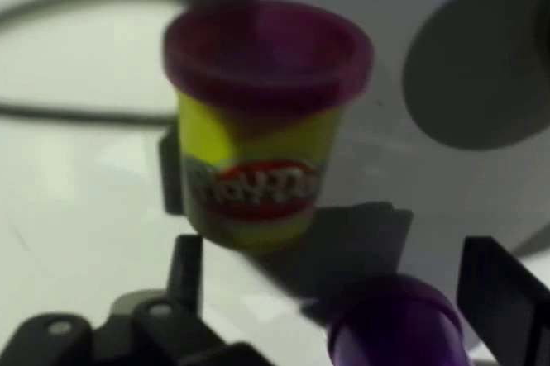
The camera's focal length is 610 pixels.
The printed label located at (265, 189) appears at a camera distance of 0.144m.
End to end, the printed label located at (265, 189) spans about 0.032m.
